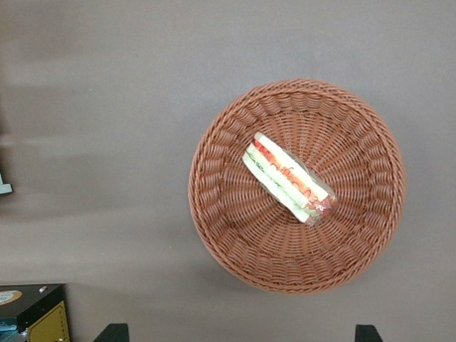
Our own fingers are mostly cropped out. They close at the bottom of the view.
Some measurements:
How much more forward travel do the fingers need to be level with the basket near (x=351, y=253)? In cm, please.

39.0 cm

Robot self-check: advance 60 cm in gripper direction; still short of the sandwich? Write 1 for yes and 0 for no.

0

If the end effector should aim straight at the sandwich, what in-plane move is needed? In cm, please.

right 3.3 cm, then up 3.7 cm

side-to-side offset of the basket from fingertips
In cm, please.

right 12.7 cm

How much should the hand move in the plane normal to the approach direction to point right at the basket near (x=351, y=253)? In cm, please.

right 12.7 cm, then down 8.0 cm

